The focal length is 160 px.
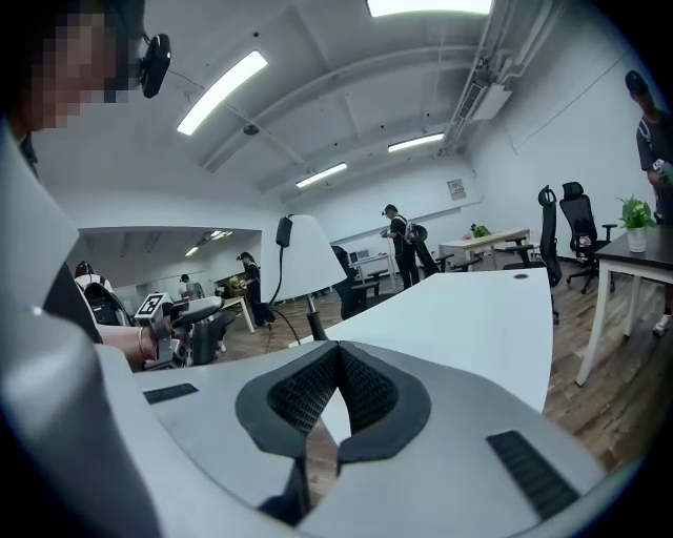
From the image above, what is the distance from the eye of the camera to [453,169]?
11.116ft

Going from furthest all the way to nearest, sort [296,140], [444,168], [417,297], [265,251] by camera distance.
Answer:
[444,168] > [296,140] > [417,297] > [265,251]

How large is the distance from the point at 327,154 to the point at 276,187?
1584mm

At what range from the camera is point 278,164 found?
3.281 m

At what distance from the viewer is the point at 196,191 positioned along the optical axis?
227.2cm

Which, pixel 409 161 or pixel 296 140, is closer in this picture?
pixel 296 140

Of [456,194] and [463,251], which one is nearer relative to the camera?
[463,251]

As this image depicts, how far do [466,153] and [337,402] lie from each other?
5593mm

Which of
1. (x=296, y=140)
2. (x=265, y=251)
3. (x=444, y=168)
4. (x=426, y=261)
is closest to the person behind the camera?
(x=265, y=251)

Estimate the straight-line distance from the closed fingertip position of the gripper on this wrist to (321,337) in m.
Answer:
0.314

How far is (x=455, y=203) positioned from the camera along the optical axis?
11.615 ft

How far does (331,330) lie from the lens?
0.550 meters

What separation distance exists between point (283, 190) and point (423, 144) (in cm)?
404.2

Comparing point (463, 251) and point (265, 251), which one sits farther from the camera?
point (463, 251)

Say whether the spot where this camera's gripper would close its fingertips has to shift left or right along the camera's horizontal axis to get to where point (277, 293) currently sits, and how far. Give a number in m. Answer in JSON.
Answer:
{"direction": "left", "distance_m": 0.110}

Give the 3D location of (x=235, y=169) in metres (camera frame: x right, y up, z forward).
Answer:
(-2.290, 2.109, 2.910)

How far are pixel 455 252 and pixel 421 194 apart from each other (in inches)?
111.15

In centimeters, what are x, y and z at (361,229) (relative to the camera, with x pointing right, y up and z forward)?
(67.0, 97.7, 444.9)

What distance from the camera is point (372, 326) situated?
50.9 cm

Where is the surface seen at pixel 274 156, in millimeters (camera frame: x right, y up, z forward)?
(-1357, 2345, 2958)

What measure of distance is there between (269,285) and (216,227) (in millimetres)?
3351

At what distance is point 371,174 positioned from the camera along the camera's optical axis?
4117 mm

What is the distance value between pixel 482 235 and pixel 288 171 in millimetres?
4211

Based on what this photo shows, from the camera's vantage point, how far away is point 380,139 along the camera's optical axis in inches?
112.37

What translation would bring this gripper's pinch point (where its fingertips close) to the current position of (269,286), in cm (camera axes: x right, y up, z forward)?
(-13.1, 0.7, 20.3)

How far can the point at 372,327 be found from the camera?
50.1 cm

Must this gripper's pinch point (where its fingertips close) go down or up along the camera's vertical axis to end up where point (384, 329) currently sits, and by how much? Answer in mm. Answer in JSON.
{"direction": "down", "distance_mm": 151}
